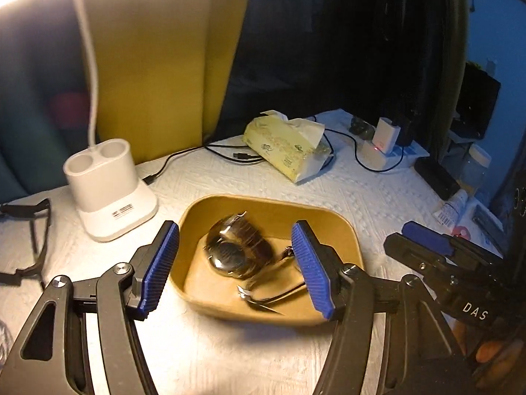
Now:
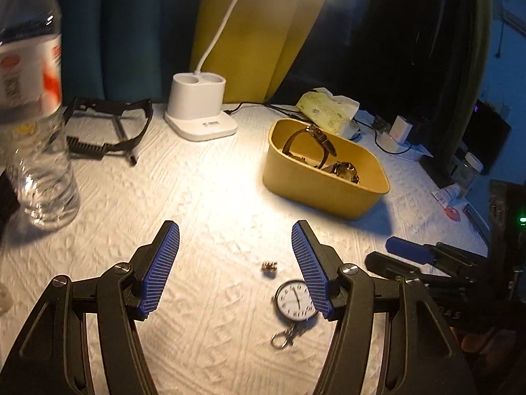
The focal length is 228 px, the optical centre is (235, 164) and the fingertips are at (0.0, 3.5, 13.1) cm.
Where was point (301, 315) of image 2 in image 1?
out of view
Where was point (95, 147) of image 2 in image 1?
[9, 275]
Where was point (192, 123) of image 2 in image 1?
[100, 216]
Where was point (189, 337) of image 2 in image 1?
out of view
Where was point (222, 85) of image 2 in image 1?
[125, 155]
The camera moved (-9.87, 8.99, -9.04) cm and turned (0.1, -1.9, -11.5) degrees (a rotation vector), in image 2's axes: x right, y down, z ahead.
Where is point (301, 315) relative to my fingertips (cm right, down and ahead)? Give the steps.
In image 1: out of view, so can't triangulate
Estimated depth ≈ 14.1 cm
Right of the camera ≈ 5.0 cm
Down from the camera ≈ 11.6 cm
Offset = (right, down, depth) - fingertips = (5.0, 11.6, 14.1) - (0.0, 3.5, 13.1) = (5.0, 8.1, 1.0) cm
Would the fingertips close on that exact spot? no
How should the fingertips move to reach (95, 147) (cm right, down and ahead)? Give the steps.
In image 1: (9, 275)
Lens distortion: too large to triangulate
Estimated depth ≈ 22.7 cm
Right of the camera ≈ -16.3 cm
Down from the camera ≈ -2.0 cm
Offset = (right, down, depth) - fingertips = (-16.3, -2.0, 22.7) - (0.0, 3.5, 13.1) = (-16.3, -5.5, 9.6) cm
Would the fingertips close on that exact spot? no
